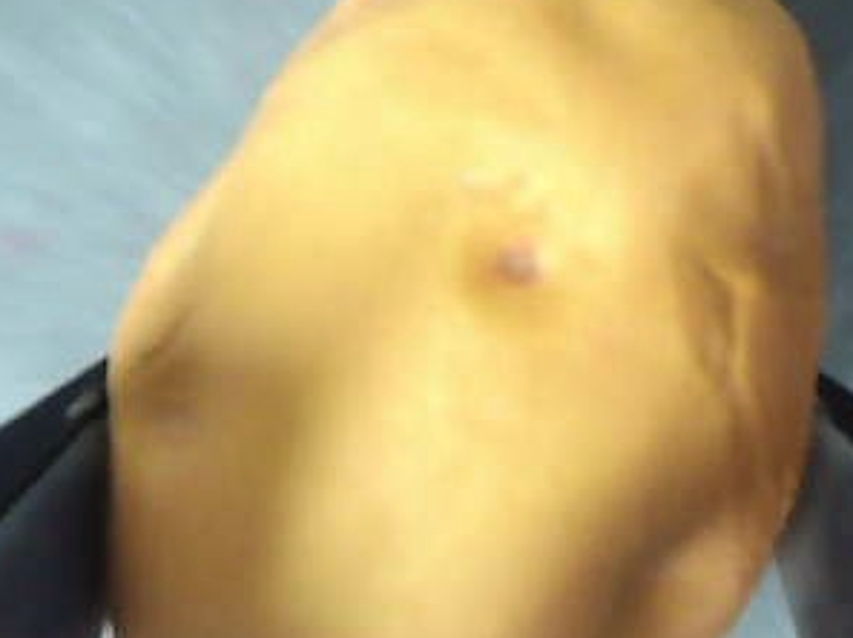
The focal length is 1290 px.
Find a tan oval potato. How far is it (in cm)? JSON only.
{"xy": [463, 366], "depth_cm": 9.2}
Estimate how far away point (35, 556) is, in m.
0.100
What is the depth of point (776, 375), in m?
0.100
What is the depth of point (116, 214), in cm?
18.8
